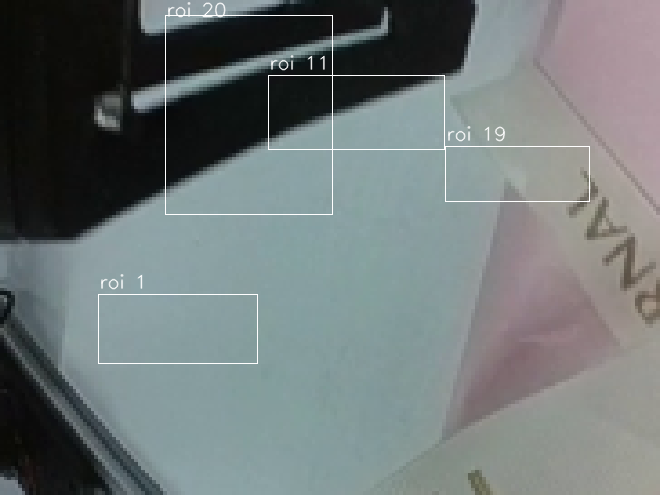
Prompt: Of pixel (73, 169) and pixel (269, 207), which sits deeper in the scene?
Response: pixel (269, 207)

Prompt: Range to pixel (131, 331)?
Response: 35.3 cm

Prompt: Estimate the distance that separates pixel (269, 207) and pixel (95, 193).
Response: 17.8 cm

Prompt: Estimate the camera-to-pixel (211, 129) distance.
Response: 11.0 cm

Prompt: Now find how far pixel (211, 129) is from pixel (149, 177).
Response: 1.3 cm

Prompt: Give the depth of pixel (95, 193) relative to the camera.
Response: 10.2 cm

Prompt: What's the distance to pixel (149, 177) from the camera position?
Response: 10.7 cm

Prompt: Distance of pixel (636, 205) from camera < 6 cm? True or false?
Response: false

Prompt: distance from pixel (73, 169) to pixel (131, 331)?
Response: 26.9 cm

